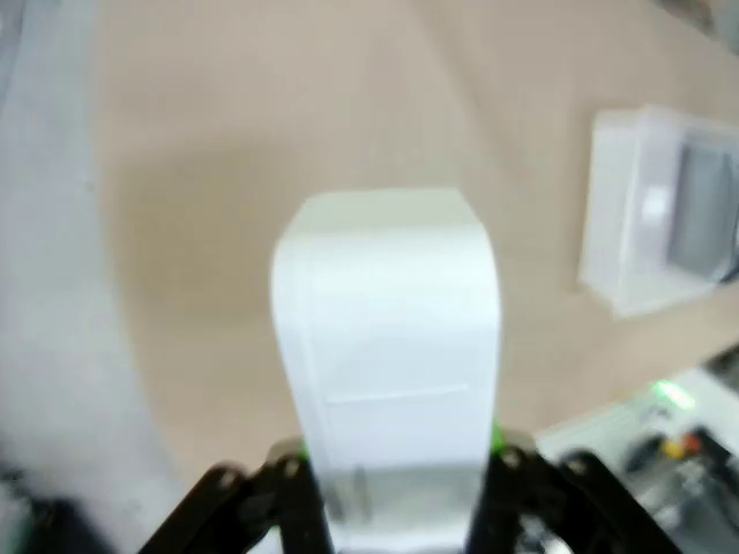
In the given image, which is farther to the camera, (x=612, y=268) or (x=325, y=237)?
(x=612, y=268)

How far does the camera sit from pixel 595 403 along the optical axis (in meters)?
0.54

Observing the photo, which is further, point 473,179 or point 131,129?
point 473,179

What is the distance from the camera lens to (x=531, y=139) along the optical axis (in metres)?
0.37

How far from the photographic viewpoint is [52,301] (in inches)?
43.87

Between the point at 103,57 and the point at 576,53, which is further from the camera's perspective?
the point at 576,53

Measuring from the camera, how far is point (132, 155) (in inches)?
11.12

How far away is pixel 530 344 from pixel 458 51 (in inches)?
12.76

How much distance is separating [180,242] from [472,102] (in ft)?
0.91

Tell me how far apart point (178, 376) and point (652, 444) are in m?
1.12

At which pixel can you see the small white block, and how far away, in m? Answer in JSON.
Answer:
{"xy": [388, 313], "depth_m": 0.090}

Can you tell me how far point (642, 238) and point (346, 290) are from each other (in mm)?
513

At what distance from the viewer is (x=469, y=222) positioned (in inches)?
3.82

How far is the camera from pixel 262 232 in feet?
1.09

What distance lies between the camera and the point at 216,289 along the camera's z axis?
34.0cm

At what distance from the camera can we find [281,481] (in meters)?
0.10

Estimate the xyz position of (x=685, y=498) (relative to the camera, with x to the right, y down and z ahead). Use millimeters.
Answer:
(1047, 711, 965)

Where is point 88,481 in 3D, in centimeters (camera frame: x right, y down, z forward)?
(-121.1, 85.6, 137.0)
